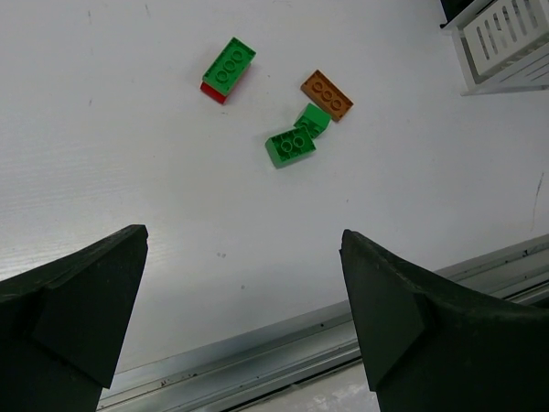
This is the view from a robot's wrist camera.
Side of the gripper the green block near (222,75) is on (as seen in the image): left
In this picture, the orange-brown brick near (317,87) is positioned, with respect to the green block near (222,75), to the right.
